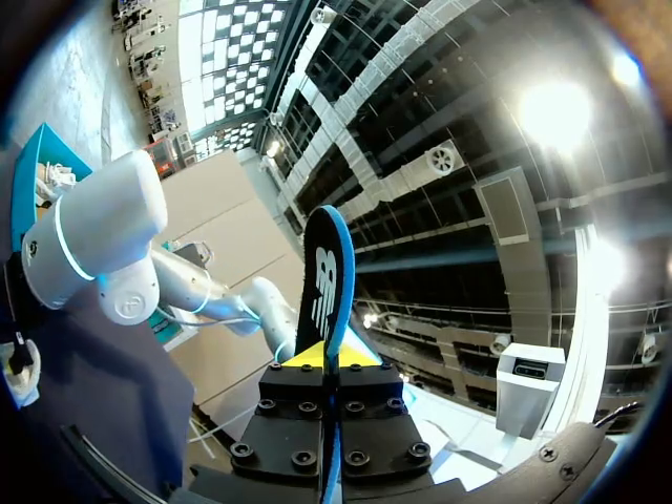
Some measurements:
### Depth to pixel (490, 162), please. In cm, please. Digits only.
331.3

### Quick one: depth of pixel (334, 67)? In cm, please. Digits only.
425.1

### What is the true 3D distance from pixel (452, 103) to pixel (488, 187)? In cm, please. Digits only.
185.6

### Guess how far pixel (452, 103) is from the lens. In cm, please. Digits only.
318.5

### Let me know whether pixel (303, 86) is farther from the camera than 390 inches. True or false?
False

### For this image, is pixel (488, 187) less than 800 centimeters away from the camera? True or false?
True

